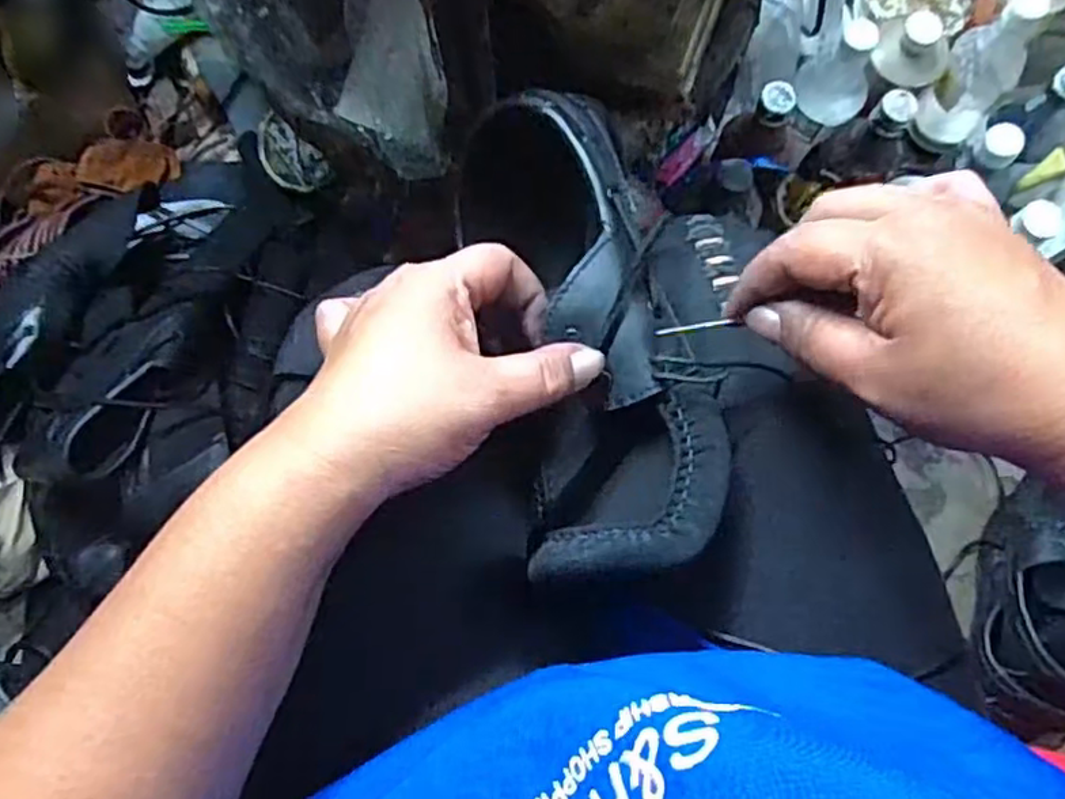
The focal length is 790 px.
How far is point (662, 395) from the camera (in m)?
0.305
